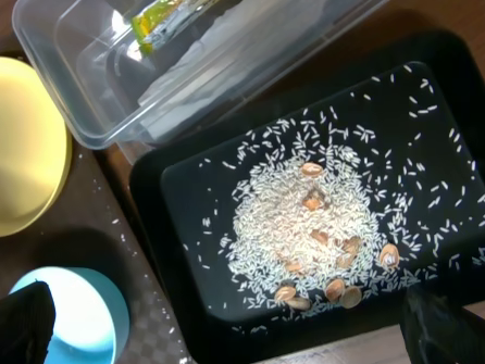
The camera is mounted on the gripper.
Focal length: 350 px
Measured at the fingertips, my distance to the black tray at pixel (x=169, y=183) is 242 mm.
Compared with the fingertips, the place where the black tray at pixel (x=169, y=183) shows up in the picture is higher.
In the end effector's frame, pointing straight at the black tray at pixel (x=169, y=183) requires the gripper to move down.
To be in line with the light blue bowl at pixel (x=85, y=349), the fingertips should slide 139 mm left.
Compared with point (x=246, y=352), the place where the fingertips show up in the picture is higher.
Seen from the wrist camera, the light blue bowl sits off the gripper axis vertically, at 224 mm down.
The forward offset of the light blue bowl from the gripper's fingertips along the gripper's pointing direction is 179 mm.
